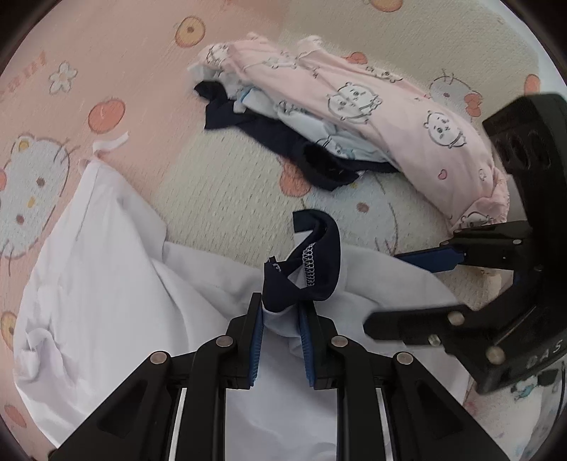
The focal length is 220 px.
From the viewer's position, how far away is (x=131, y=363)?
0.386 ft

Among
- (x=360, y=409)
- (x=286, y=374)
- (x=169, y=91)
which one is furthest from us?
(x=169, y=91)

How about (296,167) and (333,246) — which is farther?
(296,167)

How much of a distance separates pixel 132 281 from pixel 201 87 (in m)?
0.246

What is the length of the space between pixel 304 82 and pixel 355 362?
215mm

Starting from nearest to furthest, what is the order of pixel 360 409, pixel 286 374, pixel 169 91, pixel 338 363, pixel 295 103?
pixel 360 409, pixel 338 363, pixel 286 374, pixel 295 103, pixel 169 91

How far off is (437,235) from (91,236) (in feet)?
1.057

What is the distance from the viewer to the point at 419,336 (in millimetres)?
82

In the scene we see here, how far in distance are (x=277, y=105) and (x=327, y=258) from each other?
15.7 cm

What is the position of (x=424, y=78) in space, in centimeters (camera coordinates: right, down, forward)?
(24.6, -27.2, 22.8)

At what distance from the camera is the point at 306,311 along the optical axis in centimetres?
10.2

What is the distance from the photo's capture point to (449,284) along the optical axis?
14.9 cm

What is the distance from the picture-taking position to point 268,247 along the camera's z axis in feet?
0.548

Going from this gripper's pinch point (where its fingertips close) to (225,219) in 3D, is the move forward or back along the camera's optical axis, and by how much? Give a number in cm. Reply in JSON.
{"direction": "forward", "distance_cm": 4.5}

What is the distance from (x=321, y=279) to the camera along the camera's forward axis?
0.124 metres

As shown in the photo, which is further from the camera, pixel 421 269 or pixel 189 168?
pixel 189 168

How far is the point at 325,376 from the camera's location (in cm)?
6.5

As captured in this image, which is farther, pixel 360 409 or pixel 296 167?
pixel 296 167

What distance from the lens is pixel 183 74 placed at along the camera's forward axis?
0.255 meters

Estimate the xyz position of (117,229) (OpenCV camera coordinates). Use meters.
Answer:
(-0.131, -0.008, 0.140)

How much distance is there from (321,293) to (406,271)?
2.98 inches

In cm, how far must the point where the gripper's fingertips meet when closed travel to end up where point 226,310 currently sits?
3.6

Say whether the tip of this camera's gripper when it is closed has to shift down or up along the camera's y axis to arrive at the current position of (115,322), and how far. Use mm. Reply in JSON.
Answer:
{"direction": "down", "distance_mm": 31}

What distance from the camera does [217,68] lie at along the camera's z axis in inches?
7.31

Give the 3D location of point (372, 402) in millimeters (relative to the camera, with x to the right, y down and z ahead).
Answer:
(28, 48, 47)

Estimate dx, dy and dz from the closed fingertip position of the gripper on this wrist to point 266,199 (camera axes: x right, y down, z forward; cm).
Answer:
(-1.1, -6.8, 5.0)

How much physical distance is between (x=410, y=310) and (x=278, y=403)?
0.094m
